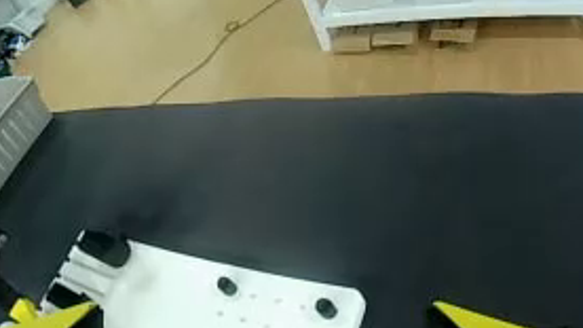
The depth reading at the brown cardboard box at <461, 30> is 60 inches.
